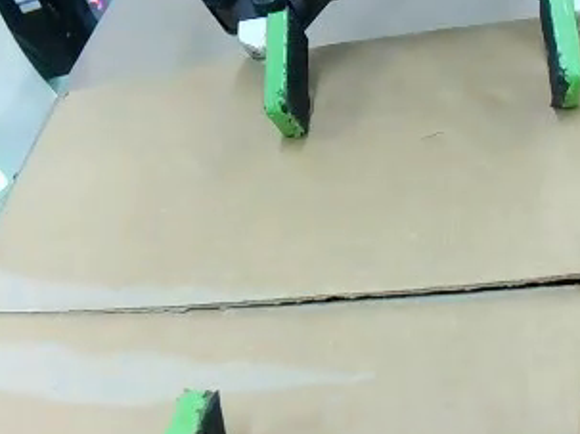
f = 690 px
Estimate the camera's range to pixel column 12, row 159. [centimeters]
I'd say 65.3 centimeters.
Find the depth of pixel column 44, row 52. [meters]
It's 1.940 meters away.
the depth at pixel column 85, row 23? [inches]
Its depth is about 79.4 inches.
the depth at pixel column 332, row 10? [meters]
I'd say 0.482 meters.
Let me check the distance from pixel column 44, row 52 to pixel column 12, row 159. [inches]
Straight line: 56.3 inches.
